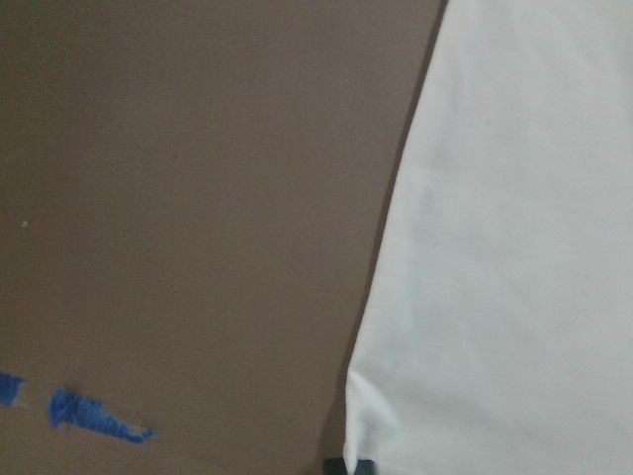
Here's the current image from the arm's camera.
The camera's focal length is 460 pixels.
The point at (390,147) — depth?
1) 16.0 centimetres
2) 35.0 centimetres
1
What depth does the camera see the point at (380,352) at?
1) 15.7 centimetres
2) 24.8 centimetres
1
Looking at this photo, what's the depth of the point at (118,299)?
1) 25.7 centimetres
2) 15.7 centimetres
2
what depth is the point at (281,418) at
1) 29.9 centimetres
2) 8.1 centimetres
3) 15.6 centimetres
3
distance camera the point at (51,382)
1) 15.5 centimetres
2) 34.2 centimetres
1
